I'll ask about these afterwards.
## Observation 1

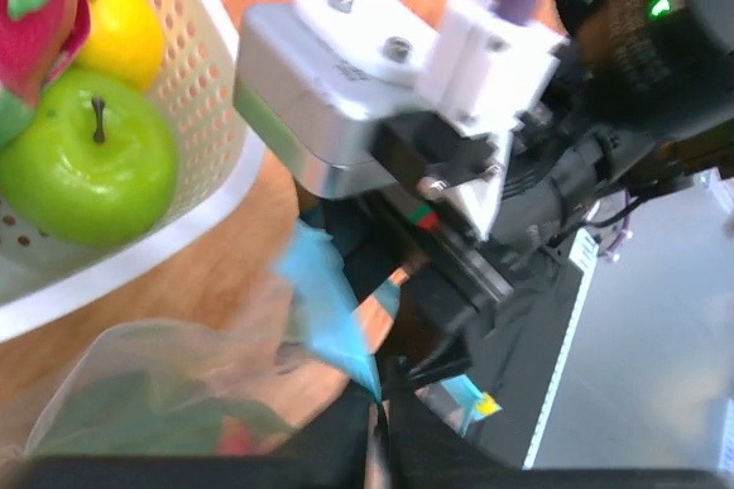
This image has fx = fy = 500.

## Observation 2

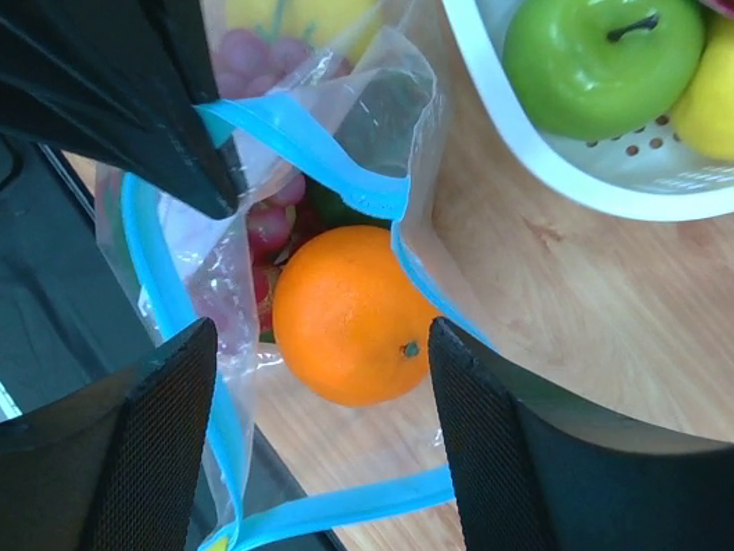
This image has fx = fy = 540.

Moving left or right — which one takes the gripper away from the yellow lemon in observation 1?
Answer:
right
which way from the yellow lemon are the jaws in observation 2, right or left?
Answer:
left
